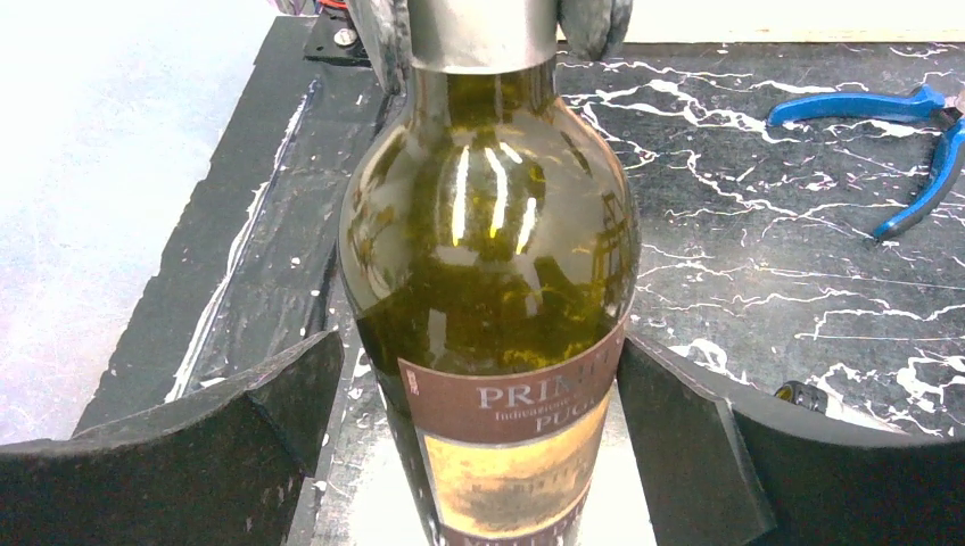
Compared with the jaws, the blue-handled plier @ (926, 107) is off to the right.
Only counting the approach direction, the blue-handled plier @ (926, 107) is forward of the fingertip plane by 22.2 centimetres.
Distance from the claw tips to the wine bottle @ (491, 247) is estimated at 6.4 centimetres.
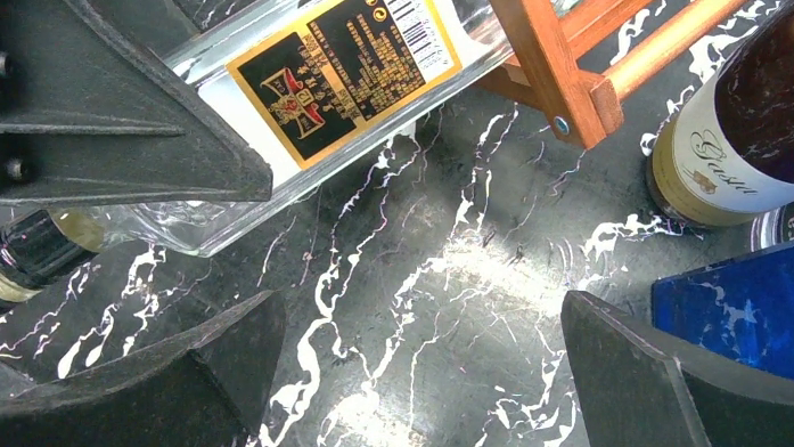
Compared with the jaws, the bottle @ (792, 119) is off to the right.
Only counting the approach direction, the bottle @ (792, 119) is forward of the fingertip plane by 7.4 centimetres.
